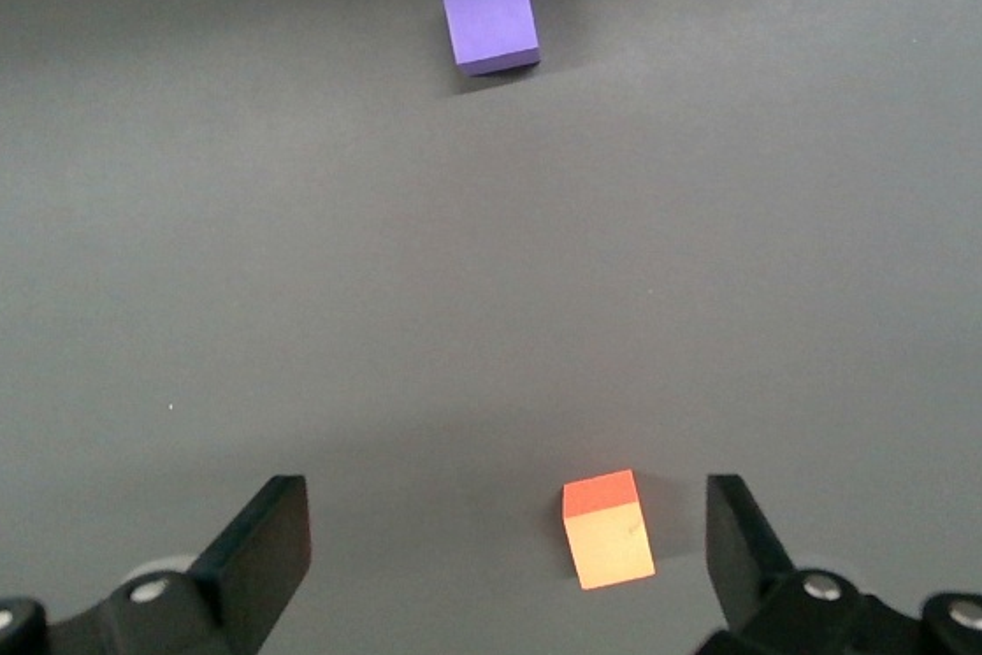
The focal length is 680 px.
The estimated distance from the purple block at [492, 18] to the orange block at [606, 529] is 40.6 cm.
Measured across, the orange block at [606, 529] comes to 6.5 cm.
